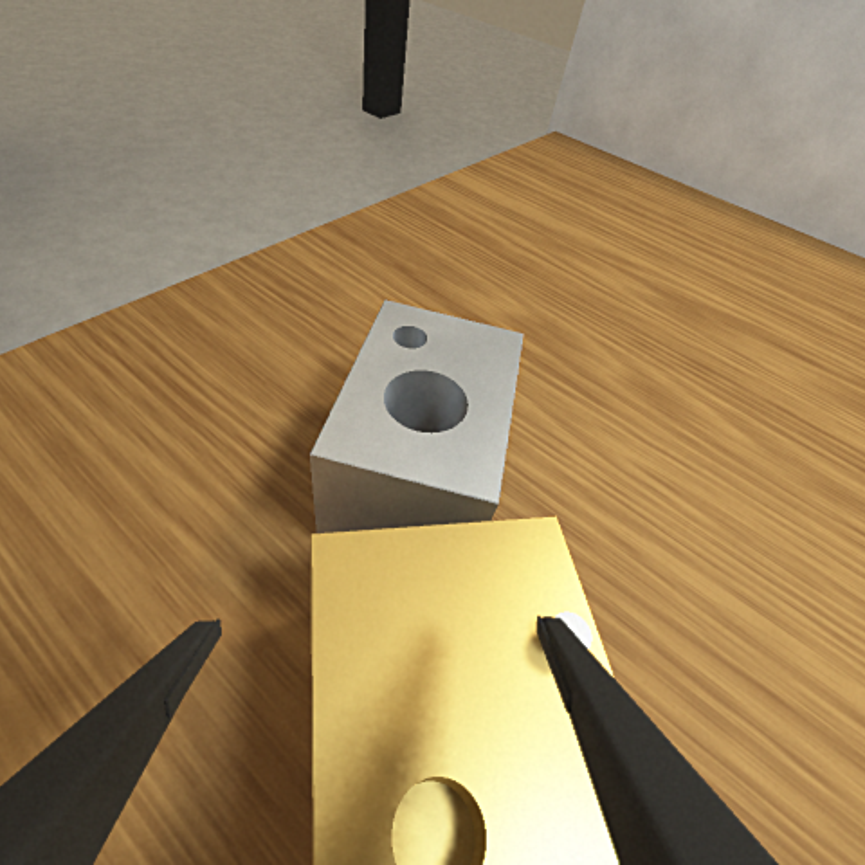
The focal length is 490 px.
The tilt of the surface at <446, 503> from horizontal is 90 degrees.
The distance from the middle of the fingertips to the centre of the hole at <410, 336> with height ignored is 6.0 inches.
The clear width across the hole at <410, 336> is 0.7 inches.
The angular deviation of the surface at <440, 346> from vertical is 90 degrees.
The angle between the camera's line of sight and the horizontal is 50 degrees.
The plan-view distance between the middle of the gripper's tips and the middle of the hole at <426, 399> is 4.4 inches.
